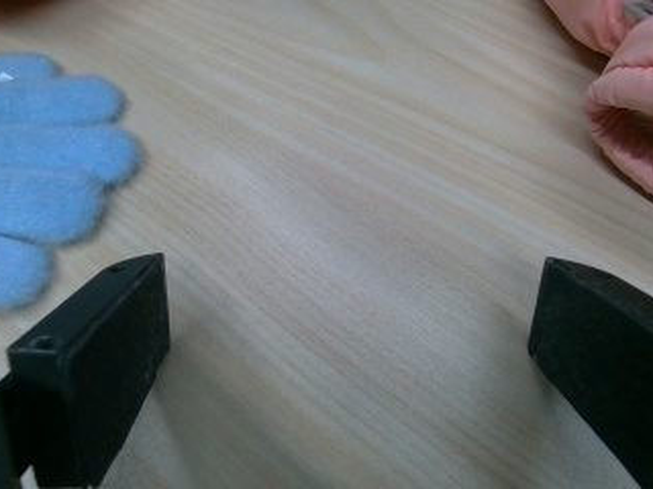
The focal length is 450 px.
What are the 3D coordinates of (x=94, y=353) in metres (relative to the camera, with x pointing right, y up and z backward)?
(-0.032, -0.015, -0.059)

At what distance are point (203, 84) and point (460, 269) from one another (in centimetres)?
9.8

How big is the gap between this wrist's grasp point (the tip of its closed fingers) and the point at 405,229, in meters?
0.022

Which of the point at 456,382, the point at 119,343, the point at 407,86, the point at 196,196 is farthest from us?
the point at 407,86

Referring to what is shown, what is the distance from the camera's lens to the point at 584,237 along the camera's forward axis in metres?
0.121

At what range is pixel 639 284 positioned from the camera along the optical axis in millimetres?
115

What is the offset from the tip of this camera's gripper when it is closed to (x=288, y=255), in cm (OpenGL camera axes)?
(-1.3, 0.4, -0.2)

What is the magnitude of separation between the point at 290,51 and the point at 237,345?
0.333 ft

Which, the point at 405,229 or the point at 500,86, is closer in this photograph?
the point at 405,229

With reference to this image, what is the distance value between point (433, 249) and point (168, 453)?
3.11 inches

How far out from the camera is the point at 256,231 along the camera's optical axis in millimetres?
118

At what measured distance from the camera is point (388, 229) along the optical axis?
0.120 meters

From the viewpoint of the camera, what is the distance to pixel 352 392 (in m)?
0.100

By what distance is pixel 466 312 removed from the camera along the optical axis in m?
0.109

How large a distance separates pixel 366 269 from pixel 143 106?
87mm

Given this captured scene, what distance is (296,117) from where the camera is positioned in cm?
13.7

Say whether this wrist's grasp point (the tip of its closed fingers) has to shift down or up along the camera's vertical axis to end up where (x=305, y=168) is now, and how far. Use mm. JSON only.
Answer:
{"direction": "up", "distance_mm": 28}

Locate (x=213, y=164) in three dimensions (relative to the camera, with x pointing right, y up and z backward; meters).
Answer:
(-0.033, 0.023, -0.127)

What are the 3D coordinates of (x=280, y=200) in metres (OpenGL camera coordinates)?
(-0.013, 0.012, -0.122)

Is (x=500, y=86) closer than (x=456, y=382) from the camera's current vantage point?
No

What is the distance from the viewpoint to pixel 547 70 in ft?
0.494

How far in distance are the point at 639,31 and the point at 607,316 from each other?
83mm

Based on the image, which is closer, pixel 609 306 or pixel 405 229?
pixel 609 306

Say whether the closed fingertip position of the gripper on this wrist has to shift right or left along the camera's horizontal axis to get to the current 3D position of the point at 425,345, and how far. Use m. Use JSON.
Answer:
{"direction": "right", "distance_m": 0.020}

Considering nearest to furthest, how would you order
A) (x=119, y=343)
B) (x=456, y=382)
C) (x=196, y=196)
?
(x=119, y=343) < (x=456, y=382) < (x=196, y=196)

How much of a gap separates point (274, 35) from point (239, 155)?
5.4 cm

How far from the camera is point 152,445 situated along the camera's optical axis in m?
0.093
